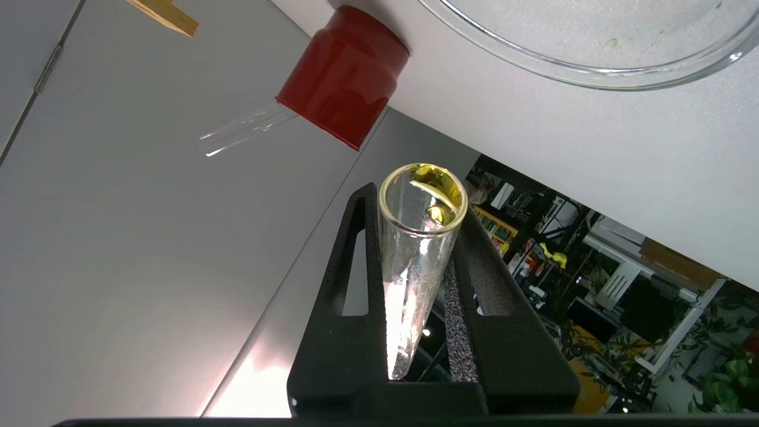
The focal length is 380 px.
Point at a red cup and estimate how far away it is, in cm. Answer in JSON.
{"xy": [338, 88], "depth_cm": 28.6}
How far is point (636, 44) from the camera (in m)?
0.094
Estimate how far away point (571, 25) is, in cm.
10.9
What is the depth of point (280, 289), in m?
0.695
